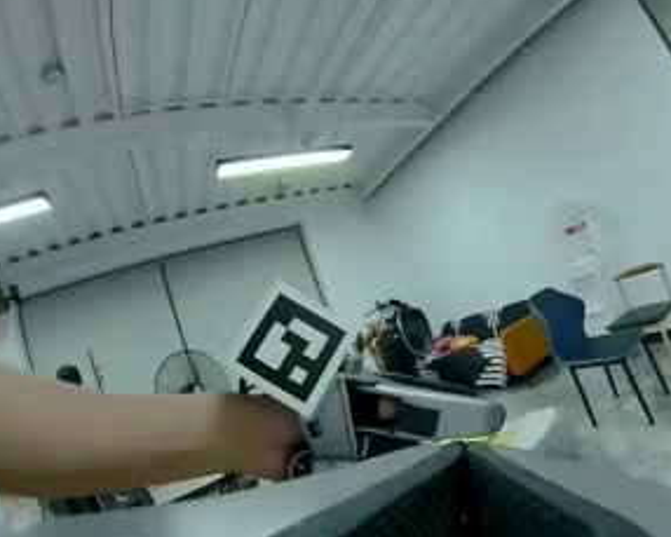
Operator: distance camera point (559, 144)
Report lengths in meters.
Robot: Somewhere near 2.38 metres.
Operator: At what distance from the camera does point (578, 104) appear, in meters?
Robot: It's about 2.15 metres away.
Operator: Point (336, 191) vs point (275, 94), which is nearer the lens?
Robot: Going with point (275, 94).
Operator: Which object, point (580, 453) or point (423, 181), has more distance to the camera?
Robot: Probably point (423, 181).
